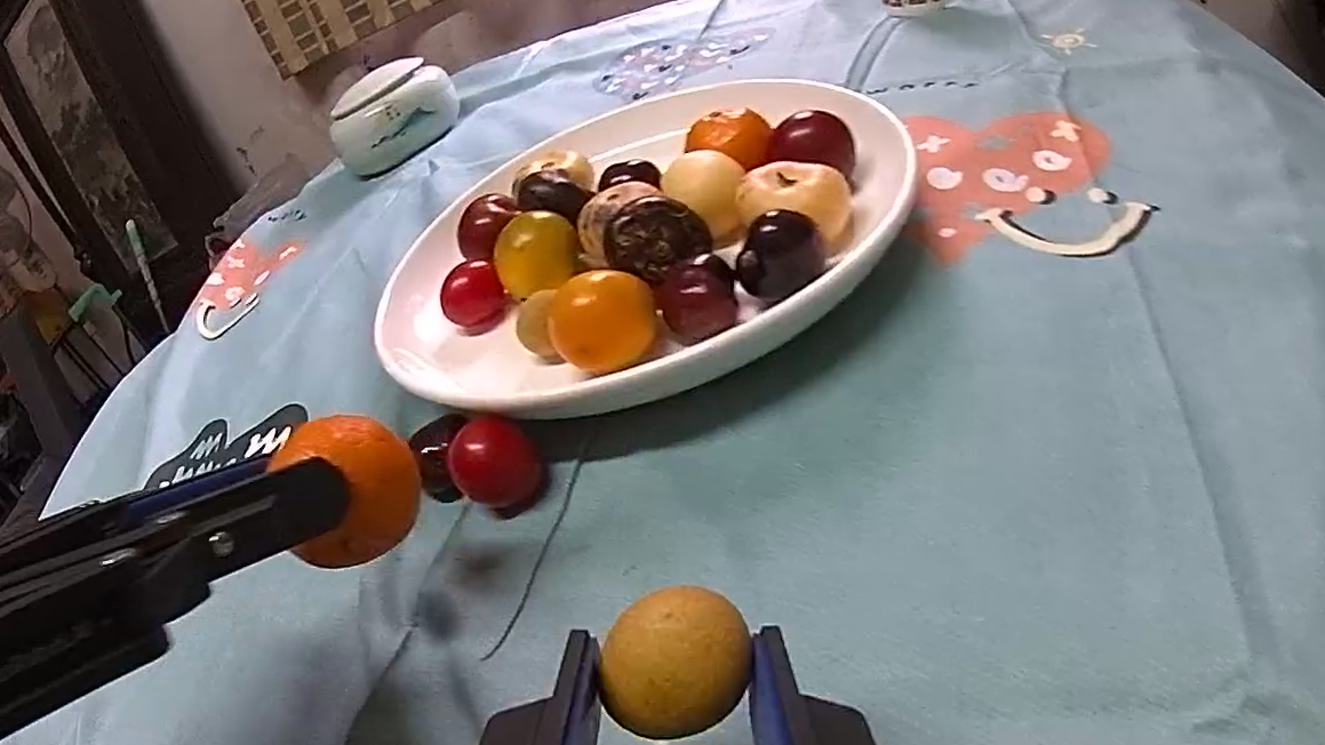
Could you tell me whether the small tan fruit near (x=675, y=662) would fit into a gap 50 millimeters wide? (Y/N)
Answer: Y
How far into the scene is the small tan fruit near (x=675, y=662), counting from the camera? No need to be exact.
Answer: Depth: 108 millimeters.
